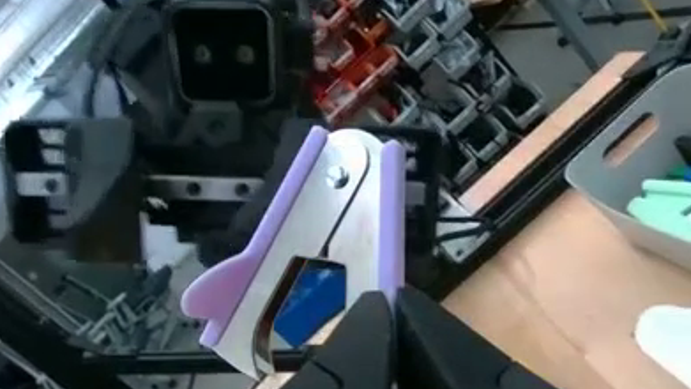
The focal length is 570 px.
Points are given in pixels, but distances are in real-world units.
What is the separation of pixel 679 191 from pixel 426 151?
11.68 inches

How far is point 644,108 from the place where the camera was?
49.1cm

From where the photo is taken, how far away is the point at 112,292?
174.91 inches

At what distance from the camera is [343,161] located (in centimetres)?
11.3

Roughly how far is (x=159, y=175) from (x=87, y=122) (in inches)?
1.38

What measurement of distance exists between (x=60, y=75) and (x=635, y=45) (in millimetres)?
3794

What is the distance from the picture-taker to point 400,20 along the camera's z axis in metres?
2.121

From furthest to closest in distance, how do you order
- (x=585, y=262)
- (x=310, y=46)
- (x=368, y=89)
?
1. (x=368, y=89)
2. (x=585, y=262)
3. (x=310, y=46)

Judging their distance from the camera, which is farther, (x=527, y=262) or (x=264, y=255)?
(x=527, y=262)

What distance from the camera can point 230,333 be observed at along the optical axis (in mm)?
111

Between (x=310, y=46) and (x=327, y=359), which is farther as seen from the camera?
(x=310, y=46)

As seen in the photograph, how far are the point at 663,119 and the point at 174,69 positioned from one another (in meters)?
0.421

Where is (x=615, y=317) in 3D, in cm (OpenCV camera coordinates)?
(20.9, 9.5, 44.2)

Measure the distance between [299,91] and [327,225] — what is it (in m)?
0.154

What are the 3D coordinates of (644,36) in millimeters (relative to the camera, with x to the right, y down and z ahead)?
(1418, -751, 2753)

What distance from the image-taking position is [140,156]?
0.227 metres

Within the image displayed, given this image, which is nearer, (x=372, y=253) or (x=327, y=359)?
(x=327, y=359)

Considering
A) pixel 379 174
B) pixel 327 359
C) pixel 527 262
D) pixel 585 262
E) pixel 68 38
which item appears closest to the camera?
pixel 327 359

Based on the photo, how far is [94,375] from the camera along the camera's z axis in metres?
0.614

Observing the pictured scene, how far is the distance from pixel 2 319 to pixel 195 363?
0.679 ft

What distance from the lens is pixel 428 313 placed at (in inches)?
3.58

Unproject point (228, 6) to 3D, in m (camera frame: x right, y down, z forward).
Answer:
(-0.048, -0.077, 0.234)

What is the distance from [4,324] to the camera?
58.7cm
